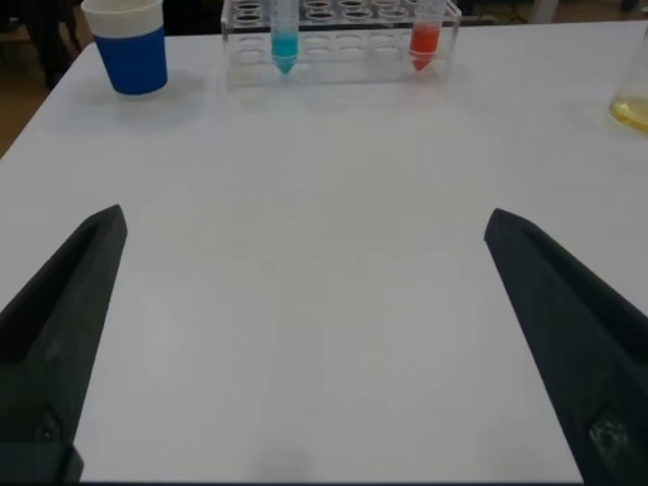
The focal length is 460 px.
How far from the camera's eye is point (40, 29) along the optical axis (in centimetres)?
174.6

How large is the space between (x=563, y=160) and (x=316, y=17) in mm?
280

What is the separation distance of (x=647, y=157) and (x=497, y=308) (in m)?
0.24

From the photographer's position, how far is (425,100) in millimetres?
483

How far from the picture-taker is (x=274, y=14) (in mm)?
450

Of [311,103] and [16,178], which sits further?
[311,103]

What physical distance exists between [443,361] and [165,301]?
16.6 cm

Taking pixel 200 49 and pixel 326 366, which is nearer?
pixel 326 366

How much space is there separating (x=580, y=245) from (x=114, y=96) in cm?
44.7

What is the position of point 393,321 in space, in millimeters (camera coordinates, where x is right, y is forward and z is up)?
(40, 277, -46)

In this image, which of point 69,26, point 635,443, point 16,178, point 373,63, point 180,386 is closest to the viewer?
point 635,443

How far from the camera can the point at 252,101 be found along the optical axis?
469 mm

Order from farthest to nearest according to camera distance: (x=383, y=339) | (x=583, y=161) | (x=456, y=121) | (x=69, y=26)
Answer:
(x=69, y=26) → (x=456, y=121) → (x=583, y=161) → (x=383, y=339)

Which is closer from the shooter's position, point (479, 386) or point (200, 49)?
point (479, 386)

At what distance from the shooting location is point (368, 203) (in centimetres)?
35.7

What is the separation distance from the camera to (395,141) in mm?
423

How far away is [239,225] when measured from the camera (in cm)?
33.0

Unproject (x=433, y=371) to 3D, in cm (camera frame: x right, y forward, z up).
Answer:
(5.8, 25.5, -6.9)

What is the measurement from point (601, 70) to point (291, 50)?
1.156 feet

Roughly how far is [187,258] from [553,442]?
23.0 cm

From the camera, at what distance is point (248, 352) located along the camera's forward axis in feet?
0.84

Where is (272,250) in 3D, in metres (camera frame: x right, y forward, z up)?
(-0.036, 0.314, -0.005)

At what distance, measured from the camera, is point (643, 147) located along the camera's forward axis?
431 mm
